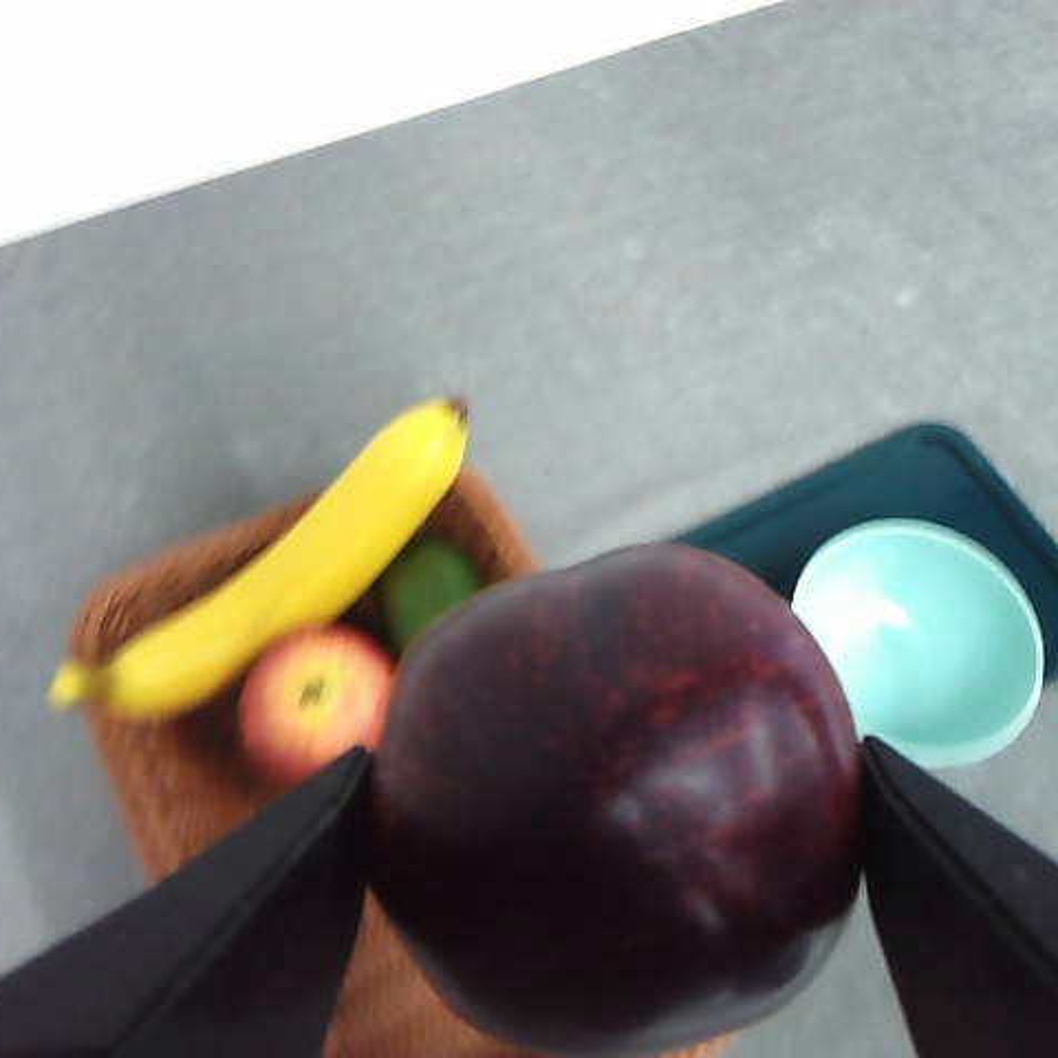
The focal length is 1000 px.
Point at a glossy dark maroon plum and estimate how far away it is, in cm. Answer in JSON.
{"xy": [620, 787], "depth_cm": 9.4}
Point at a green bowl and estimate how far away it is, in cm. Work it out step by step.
Location: (922, 642)
Endpoints: (868, 522), (990, 754)
Size in the image = sqrt((990 - 868)^2 + (754 - 522)^2) = 262 px
Real size: about 12.7 cm
Depth = focal length * real size / size in the image = 1000 * 12.7 / 262 = 48.5 cm
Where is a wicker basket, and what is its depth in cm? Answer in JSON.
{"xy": [150, 783], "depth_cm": 40.8}
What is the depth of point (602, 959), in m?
0.093
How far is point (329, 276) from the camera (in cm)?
61.1
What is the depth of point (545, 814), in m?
0.094
